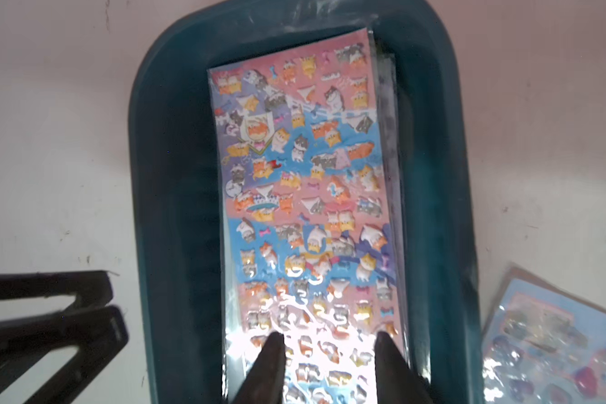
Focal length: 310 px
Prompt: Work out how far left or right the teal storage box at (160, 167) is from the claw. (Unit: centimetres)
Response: Left 9.8 cm

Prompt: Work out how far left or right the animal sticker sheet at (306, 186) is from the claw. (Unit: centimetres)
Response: Left 1.3 cm

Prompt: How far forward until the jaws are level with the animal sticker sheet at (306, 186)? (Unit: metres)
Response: 0.093 m

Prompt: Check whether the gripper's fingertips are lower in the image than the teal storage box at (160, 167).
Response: Yes

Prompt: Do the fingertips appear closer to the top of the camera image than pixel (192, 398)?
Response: Yes

